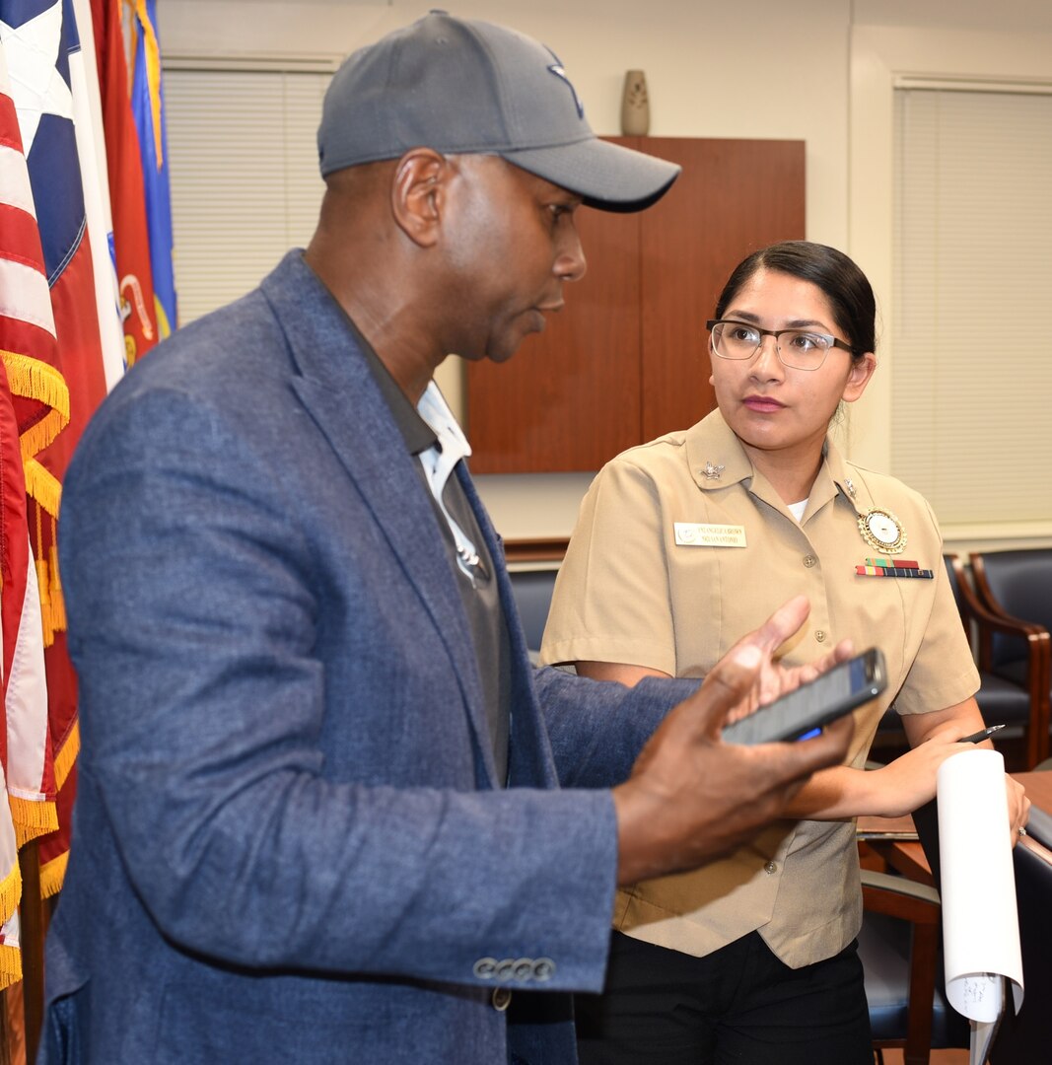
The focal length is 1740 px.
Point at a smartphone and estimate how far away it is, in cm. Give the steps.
Pixel: (814, 701)
Opposite edges: (728, 742), (884, 669)
Size in pixels = √((884 − 728)² + (742 − 669)²) = 172 px
Physical size ≈ 11.3 cm
Distance = focal length × physical size / size in pixels = 1740 × 11.3 / 172 = 114.3 cm
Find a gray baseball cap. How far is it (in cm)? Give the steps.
Pixel: (480, 109)
Opposite edges: (336, 71), (678, 168)
Size in pixels = √((678 − 336)² + (168 − 71)²) = 355 px
Physical size ≈ 24.0 cm
Distance = focal length × physical size / size in pixels = 1740 × 24.0 / 355 = 117.6 cm
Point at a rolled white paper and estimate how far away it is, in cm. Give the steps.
Pixel: (977, 887)
Opposite edges: (969, 752), (986, 1021)
Size in pixels = √((986 − 969)² + (1021 − 752)²) = 270 px
Physical size ≈ 22.1 cm
Distance = focal length × physical size / size in pixels = 1740 × 22.1 / 270 = 142.4 cm
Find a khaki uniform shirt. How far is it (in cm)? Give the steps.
Pixel: (724, 603)
Opposite edges: (716, 412), (797, 966)
Size in pixels = √((797 − 716)² + (966 − 412)²) = 560 px
Physical size ≈ 53.9 cm
Distance = focal length × physical size / size in pixels = 1740 × 53.9 / 560 = 167.5 cm
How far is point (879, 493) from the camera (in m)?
1.795
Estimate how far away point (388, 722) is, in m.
1.121
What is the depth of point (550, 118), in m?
1.182
